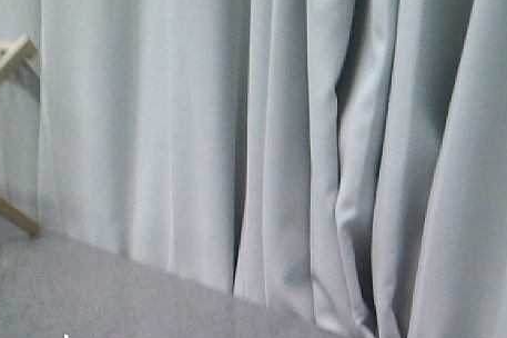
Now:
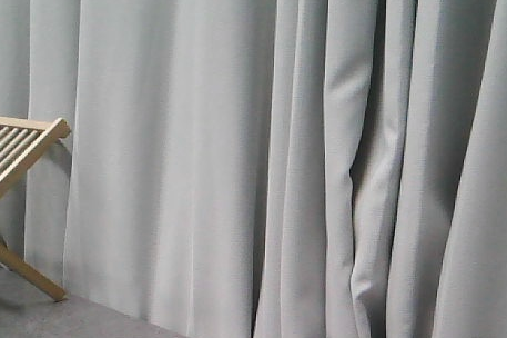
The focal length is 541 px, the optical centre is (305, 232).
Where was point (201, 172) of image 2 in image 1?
[176, 95]
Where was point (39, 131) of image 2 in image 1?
[3, 51]
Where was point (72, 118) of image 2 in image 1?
[38, 37]
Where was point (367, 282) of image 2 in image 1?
[352, 209]
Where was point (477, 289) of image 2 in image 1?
[468, 214]
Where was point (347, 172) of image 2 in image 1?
[332, 89]
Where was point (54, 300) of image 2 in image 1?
[30, 236]
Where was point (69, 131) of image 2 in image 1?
[35, 51]
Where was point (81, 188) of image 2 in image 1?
[52, 116]
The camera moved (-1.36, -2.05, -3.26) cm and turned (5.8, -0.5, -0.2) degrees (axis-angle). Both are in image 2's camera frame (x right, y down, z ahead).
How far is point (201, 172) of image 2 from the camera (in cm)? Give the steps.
In image 1: (176, 95)
Lens distortion: small
Without the rotation = (176, 95) rotated by (-5.8, 0.5, 0.2) degrees = (184, 152)
Parallax in y = 152 - 172 = -20 px
Pixels from centre = 152 - 232 = -80 px
Depth = (focal length × move down - pixels from centre × move ahead) / parallax = (541 × (-2.05) - (-80) × (-3.26)) / (-20) = (-1109.05 - 260.8) / (-20) = -1369.85 / (-20) = 68.5 cm
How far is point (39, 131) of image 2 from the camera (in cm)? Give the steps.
In image 1: (3, 51)
Lens distortion: small
Without the rotation = (3, 51) rotated by (-5.8, 0.5, 0.2) degrees = (18, 110)
Parallax in x = 18 - 39 = -21 px
Pixels from centre = 18 - 305 = -287 px
Depth = (focal length × move right - pixels from centre × move ahead) / parallax = (541 × (-1.36) - (-287) × (-3.26)) / (-21) = (-735.76 - 935.62) / (-21) = -1671.38 / (-21) = 79.6 cm
